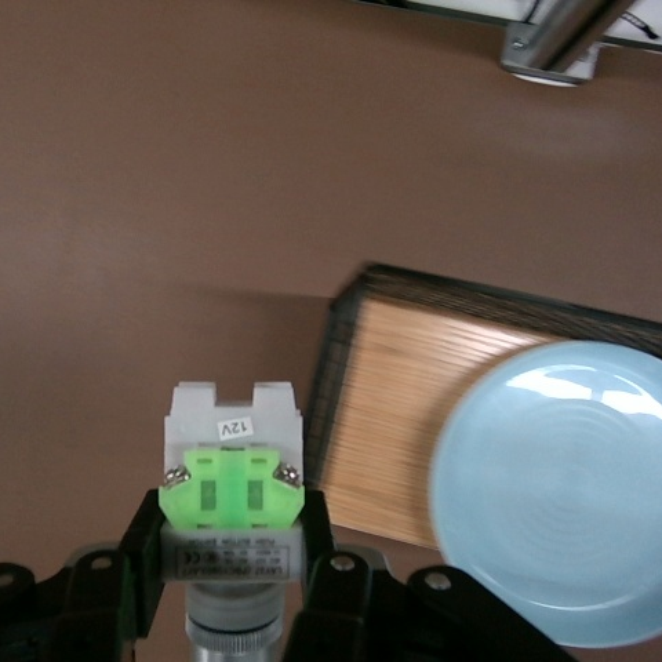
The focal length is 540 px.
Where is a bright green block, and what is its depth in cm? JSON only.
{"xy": [231, 490], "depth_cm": 14.2}
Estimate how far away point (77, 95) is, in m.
0.52
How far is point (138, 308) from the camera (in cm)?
51.6
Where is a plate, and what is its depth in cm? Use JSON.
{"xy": [568, 475], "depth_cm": 33.6}
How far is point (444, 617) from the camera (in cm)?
9.9
